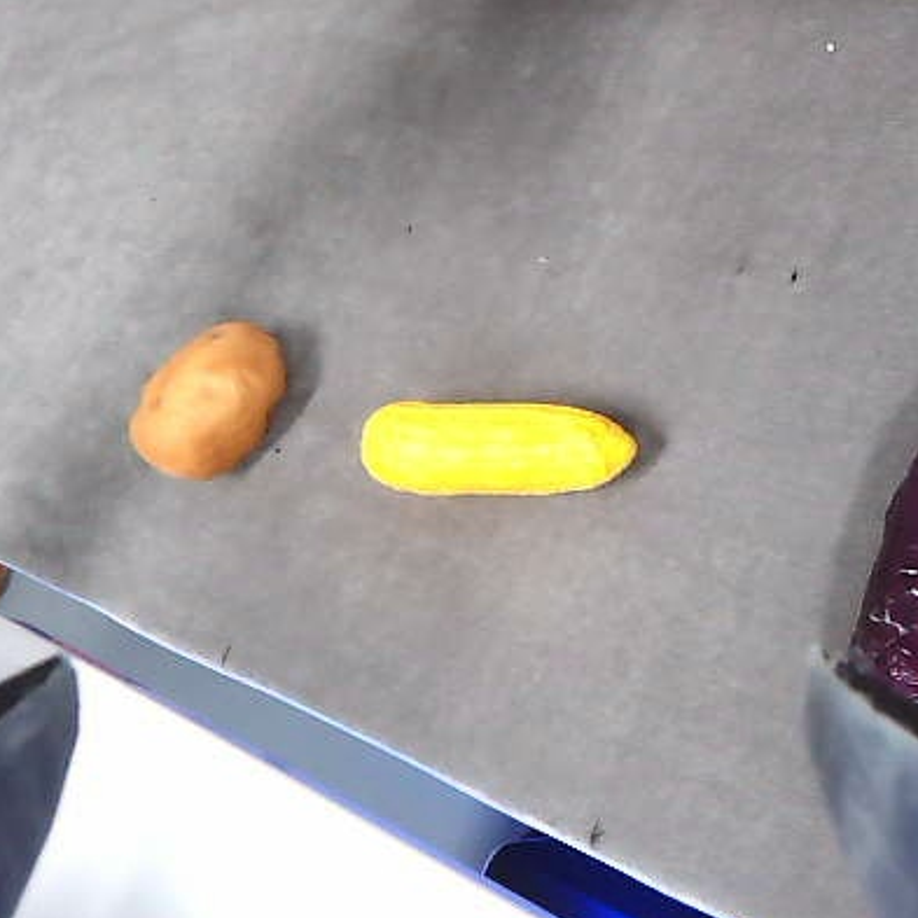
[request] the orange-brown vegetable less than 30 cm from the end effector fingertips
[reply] no
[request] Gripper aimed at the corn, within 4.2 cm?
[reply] no
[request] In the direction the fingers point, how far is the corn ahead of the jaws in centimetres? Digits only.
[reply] 32.8
